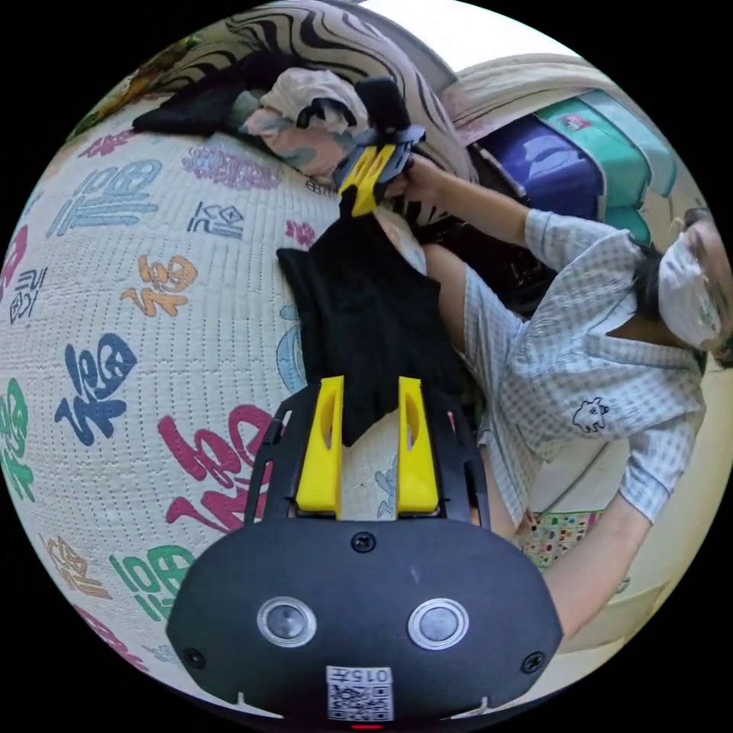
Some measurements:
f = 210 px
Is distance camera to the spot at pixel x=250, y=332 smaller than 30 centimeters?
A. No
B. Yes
B. Yes
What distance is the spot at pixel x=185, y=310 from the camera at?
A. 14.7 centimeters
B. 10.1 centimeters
A. 14.7 centimeters
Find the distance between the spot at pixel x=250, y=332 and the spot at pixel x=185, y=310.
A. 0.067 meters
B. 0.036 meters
A. 0.067 meters
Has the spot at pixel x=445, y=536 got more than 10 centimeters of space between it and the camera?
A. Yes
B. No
B. No
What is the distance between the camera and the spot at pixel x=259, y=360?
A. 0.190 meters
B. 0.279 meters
A. 0.190 meters
